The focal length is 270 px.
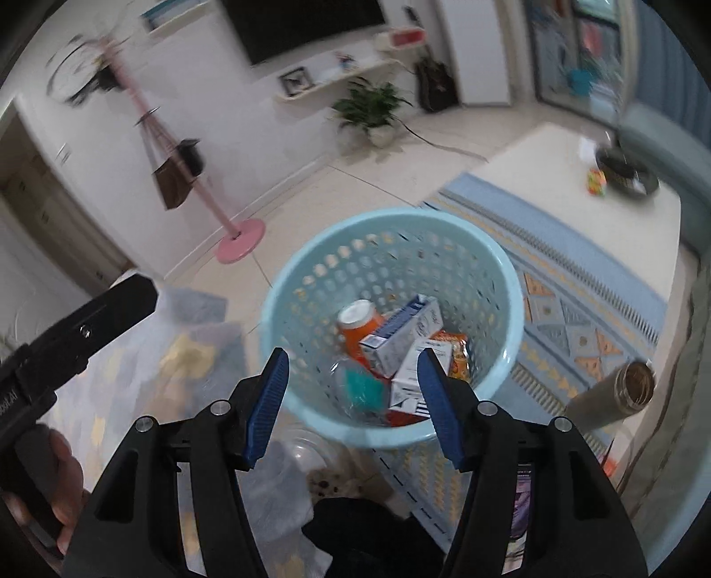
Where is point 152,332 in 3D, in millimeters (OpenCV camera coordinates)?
(-197, 42, 209)

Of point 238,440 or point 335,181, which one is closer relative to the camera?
point 238,440

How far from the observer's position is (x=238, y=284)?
1371 millimetres

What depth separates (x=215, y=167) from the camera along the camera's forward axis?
1.437 meters

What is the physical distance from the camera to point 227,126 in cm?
132.2

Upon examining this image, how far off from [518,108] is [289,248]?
89.99 inches

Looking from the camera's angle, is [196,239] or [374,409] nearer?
[374,409]

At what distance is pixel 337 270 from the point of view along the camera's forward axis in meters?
0.369

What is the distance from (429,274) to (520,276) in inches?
10.09

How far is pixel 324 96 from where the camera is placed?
4.972ft

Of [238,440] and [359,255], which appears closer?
[238,440]

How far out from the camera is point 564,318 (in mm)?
405

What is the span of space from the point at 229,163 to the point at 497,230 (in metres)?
1.591

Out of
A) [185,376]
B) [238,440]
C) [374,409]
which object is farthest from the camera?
[374,409]

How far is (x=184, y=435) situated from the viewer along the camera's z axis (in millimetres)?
64

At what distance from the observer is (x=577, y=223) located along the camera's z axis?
49.8cm

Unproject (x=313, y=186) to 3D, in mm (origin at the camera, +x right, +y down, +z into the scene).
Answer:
(-282, -681, 1707)

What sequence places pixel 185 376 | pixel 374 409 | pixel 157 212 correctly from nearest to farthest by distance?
pixel 185 376 → pixel 374 409 → pixel 157 212

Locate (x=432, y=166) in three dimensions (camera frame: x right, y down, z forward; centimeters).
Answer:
(45.5, -73.1, 146.7)

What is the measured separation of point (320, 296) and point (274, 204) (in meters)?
1.565

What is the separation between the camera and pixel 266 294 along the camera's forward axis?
1.260 metres

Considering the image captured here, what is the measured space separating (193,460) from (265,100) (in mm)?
1849

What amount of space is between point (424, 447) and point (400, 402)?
18.6 centimetres
